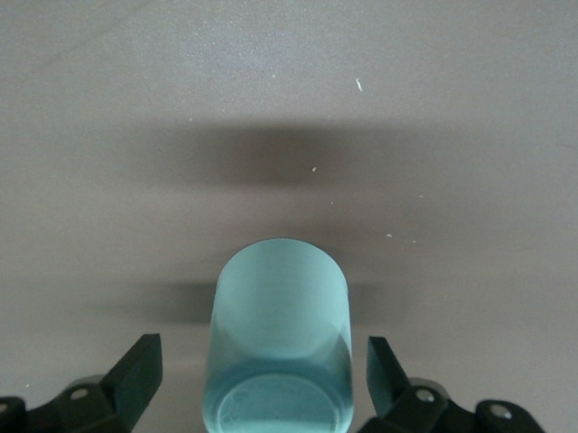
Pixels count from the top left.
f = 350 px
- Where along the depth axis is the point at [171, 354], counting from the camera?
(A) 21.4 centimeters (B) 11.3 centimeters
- A
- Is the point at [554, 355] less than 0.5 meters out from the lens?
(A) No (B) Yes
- B
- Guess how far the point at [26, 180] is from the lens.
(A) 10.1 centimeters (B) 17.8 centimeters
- B
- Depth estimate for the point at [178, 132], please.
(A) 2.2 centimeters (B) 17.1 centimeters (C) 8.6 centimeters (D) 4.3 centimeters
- B
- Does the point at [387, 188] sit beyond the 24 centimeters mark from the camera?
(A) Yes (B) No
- B
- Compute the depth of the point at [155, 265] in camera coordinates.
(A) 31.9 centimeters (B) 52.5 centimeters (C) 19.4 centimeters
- C
